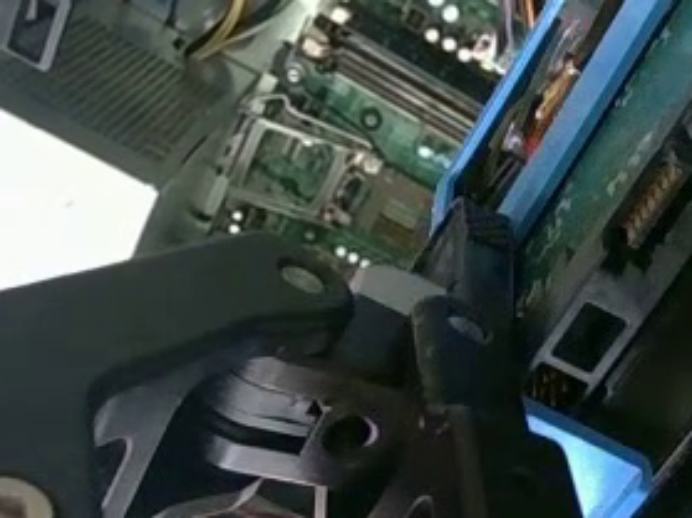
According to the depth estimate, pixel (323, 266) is 11.5 cm from the camera.
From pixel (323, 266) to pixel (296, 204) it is 42.3 cm.
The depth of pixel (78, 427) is 7.9 cm.
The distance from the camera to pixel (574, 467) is 12.6 cm.
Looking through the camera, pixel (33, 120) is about 39.4 cm away.
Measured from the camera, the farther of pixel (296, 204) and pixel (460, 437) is pixel (296, 204).
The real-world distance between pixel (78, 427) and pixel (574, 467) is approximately 7.0 cm.
